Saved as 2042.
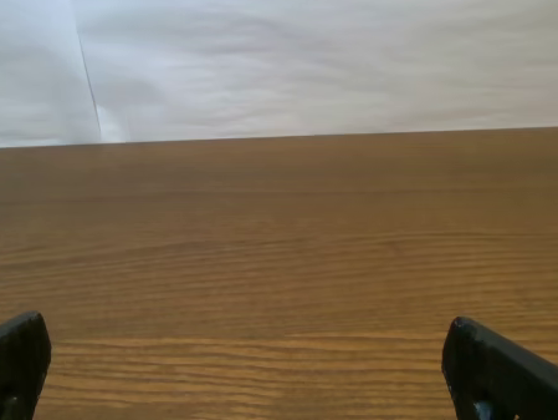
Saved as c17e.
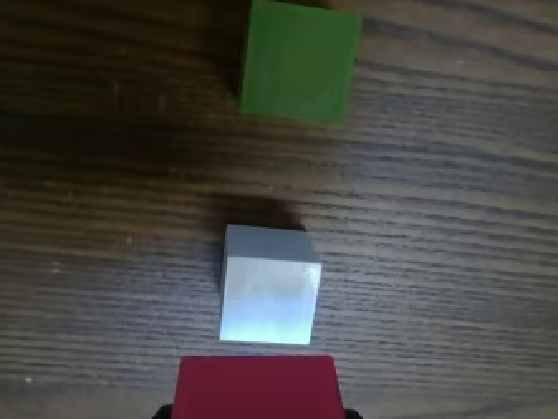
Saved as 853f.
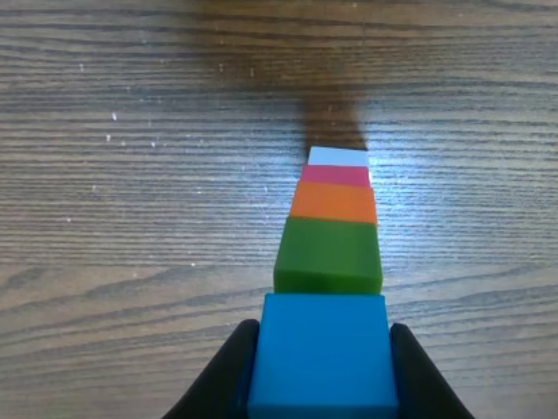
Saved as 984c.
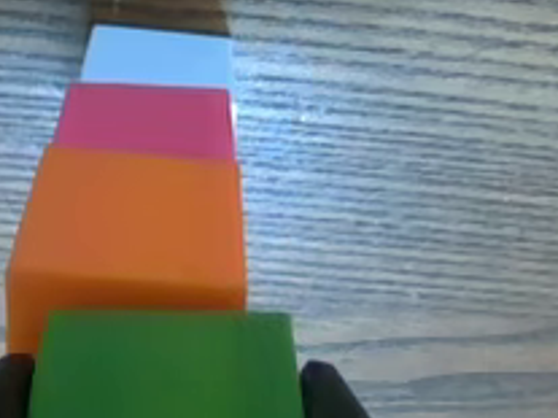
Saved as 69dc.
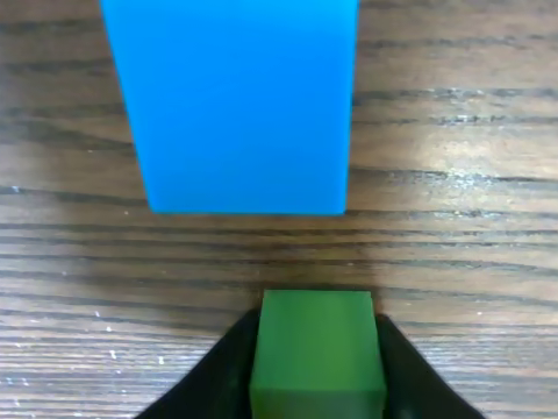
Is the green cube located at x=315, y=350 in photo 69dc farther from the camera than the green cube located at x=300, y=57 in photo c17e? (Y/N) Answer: N
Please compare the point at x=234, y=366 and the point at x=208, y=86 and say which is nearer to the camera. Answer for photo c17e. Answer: point at x=234, y=366
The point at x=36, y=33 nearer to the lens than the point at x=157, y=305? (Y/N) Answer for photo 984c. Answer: N
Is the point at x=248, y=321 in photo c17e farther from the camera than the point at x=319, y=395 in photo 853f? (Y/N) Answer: Y
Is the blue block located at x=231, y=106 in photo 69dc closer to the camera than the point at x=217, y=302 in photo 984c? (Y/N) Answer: Y
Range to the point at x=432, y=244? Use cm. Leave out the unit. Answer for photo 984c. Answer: 19.1
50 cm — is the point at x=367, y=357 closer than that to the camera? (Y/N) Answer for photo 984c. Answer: Y
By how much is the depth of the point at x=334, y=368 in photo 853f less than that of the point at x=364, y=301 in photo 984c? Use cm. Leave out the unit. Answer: 12.0
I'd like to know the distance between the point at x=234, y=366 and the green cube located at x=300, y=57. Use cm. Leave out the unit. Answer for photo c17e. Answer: 7.5
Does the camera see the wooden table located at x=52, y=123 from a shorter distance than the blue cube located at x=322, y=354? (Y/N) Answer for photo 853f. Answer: N
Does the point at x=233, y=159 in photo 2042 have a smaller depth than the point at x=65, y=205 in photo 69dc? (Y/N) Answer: N
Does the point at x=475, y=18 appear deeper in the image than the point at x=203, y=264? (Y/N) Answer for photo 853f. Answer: N
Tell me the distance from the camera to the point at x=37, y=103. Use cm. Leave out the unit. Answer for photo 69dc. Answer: 7.4
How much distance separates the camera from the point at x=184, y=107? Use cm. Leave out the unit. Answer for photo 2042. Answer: 60.1
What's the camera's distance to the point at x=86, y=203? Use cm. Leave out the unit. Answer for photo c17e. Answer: 15.8
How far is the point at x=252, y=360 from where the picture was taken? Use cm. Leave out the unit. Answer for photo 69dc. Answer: 7.7
